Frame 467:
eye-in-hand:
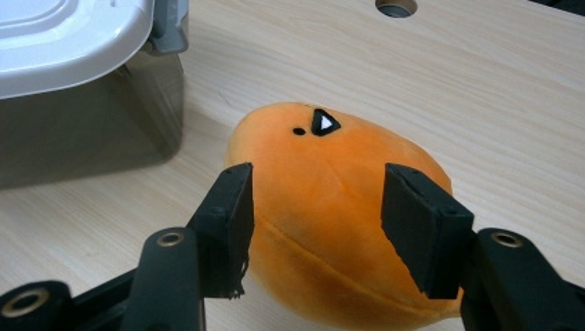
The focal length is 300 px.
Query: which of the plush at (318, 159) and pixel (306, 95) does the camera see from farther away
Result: Pixel (306, 95)
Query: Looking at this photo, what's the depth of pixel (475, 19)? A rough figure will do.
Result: 343 mm
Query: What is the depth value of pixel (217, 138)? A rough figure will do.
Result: 272 mm
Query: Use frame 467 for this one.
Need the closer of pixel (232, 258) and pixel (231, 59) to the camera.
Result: Pixel (232, 258)
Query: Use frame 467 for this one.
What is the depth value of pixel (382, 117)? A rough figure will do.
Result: 280 mm
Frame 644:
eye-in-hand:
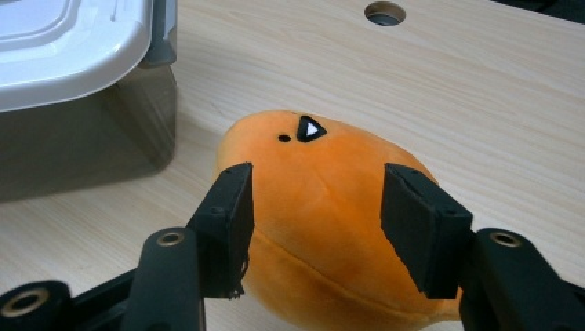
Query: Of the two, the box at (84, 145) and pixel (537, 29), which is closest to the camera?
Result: The box at (84, 145)
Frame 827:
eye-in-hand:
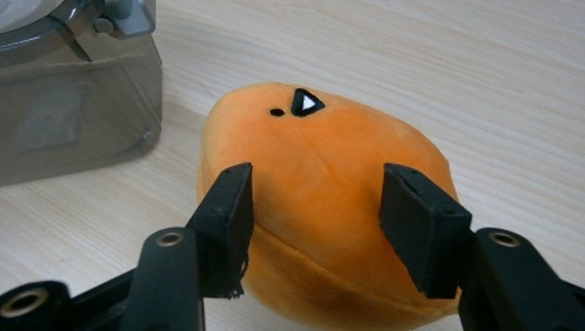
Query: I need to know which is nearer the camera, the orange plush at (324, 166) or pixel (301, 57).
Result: The orange plush at (324, 166)
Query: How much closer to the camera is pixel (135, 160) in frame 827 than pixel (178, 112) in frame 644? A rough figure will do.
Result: 51 mm
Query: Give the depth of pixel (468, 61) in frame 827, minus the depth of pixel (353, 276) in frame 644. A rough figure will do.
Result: 188 mm
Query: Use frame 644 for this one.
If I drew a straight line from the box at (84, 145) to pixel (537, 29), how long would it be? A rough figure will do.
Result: 473 mm
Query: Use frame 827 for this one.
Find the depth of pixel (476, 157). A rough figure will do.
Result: 238 mm
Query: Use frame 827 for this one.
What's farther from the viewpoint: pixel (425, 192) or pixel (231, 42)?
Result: Pixel (231, 42)
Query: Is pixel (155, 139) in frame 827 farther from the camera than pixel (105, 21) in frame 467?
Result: Yes
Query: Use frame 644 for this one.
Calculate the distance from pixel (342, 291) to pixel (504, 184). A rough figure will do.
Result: 224 mm
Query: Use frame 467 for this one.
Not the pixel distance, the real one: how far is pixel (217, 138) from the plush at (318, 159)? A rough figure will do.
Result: 161 mm
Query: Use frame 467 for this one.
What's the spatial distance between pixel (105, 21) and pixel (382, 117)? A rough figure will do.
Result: 223 mm
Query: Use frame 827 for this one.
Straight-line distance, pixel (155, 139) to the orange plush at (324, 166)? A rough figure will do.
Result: 177 mm
